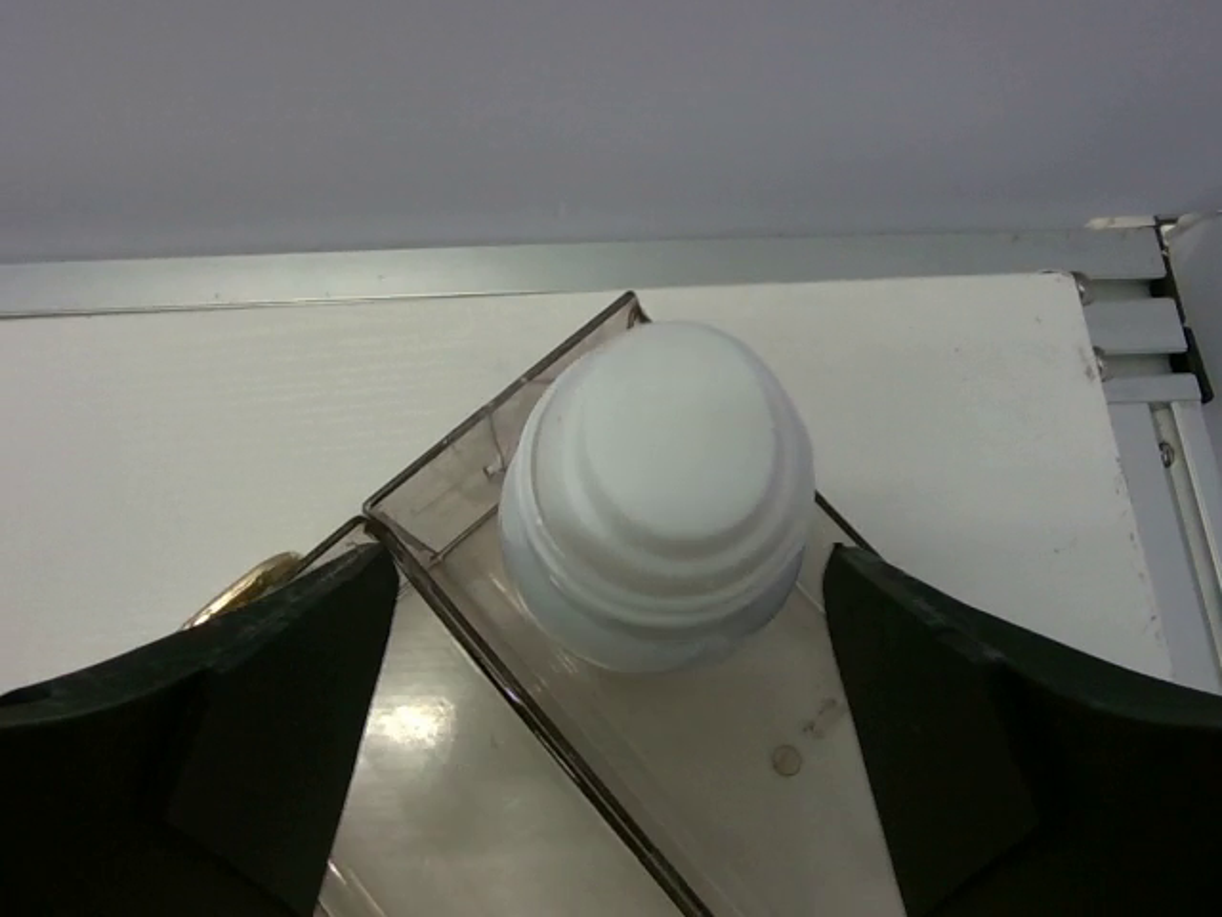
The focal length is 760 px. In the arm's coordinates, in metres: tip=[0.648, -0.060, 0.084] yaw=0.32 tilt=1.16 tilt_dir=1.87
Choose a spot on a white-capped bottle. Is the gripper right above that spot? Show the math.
White-capped bottle: pixel (659, 478)
Going straight down, the gripper lands at: (604, 560)
Error right in the image: about 0.003 m
Error up in the image: about -0.006 m, ignoring height (the point only appears above the landing spot because of the viewpoint)
Image right, in the arm's axes = (cos(yaw), sin(yaw)) = (cos(0.32), sin(0.32)) = (0.949, 0.315)
Image up, in the arm's axes = (-sin(yaw), cos(yaw)) = (-0.315, 0.949)
Move = error right * image right + error up * image up = 0.003 * (0.949, 0.315) + (-0.006) * (-0.315, 0.949) = (0.005, -0.005) m
Goal = tip + move = (0.648, -0.060) + (0.005, -0.005) = (0.653, -0.065) m
Length of the move = sqrt(0.005^2 + (-0.005)^2) = 0.007 m
Lined up (within 0.02 m)? 0.007 < 0.02, so yes
